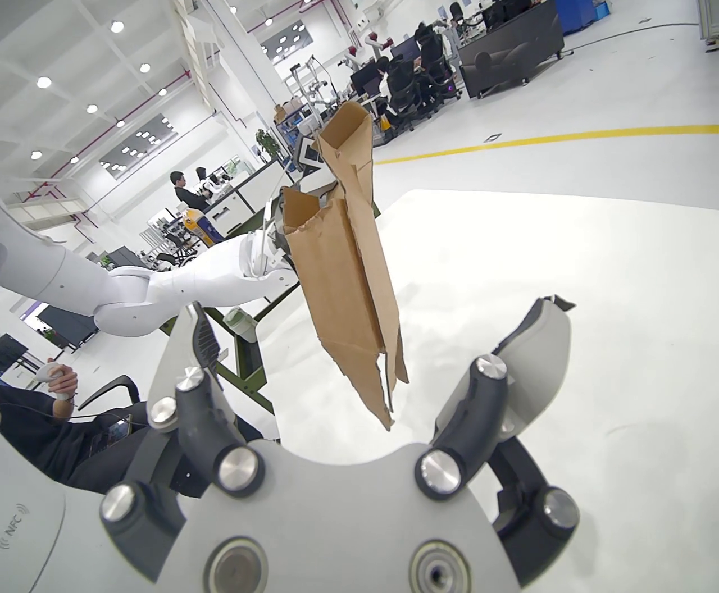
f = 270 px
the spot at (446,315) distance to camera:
40 cm.
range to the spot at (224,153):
560 cm.
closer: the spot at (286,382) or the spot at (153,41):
The spot at (286,382).
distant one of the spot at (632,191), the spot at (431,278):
The spot at (632,191).
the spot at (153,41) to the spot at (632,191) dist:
684 cm.
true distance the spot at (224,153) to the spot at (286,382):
640 cm.
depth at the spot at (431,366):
35 cm.
